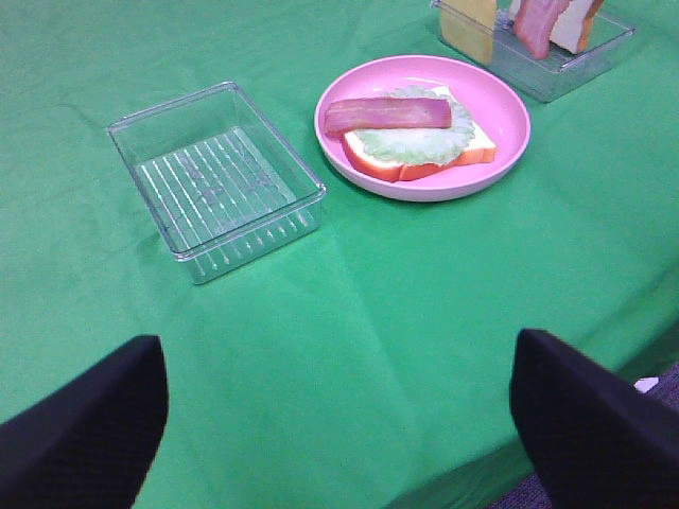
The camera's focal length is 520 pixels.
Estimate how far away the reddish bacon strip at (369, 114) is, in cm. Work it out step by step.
Physical size ≈ 12.5 cm
Edge pixels: (325, 117), (450, 110)
Size in pixels = √((450 - 325)² + (117 - 110)²) = 125 px
Distance = focal length · physical size / size in pixels = 520 · 12.5 / 125 = 52.0 cm
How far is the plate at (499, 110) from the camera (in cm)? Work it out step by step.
Physical size ≈ 20.7 cm
Edge pixels: (315, 128), (529, 128)
Size in pixels = 529 - 315 = 214 px
Distance = focal length · physical size / size in pixels = 520 · 20.7 / 214 = 50.3 cm
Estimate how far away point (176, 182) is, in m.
0.512
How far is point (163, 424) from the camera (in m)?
0.119
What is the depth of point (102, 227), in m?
0.477
